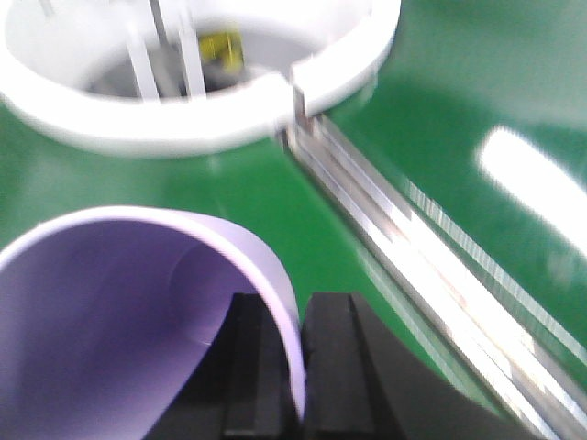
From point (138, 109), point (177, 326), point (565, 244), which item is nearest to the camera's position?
point (177, 326)

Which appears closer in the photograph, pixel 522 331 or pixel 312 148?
pixel 522 331

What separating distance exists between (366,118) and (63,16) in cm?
58.2

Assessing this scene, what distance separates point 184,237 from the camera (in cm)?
16.6

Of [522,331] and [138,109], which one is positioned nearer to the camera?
[522,331]

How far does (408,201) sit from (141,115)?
1.083 feet

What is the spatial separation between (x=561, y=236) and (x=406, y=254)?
17.5cm

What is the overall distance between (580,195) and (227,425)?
1.916 feet

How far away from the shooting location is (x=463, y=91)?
648mm

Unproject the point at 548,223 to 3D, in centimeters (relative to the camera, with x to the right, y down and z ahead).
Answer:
(29.0, 2.2, 51.0)

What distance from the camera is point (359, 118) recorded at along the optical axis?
609mm

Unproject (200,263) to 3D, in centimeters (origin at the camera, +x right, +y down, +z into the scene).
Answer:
(-3.6, 2.4, 17.9)

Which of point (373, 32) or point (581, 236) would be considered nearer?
point (581, 236)

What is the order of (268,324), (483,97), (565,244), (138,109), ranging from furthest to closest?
1. (483,97)
2. (138,109)
3. (565,244)
4. (268,324)

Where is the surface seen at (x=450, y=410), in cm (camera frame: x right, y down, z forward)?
(2.3, 3.0, 6.7)

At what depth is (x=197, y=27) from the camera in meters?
1.022

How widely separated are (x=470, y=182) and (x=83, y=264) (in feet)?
1.644

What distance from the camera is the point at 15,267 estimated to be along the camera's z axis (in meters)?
0.104

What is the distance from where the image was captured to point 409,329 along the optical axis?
434 millimetres

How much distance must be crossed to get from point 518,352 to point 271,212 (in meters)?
0.281

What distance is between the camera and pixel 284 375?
0.273 feet

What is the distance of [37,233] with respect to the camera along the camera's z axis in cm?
10.1

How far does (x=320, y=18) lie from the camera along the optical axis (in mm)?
937
